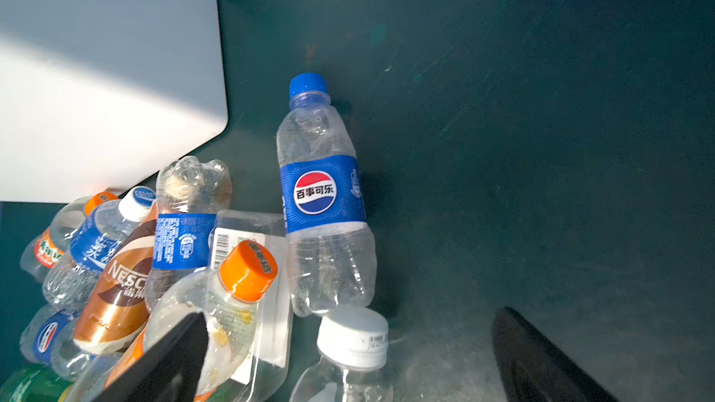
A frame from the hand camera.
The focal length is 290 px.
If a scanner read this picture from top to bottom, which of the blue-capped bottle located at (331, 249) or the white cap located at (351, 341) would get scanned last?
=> The white cap.
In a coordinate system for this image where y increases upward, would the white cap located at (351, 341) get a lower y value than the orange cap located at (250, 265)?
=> Yes.
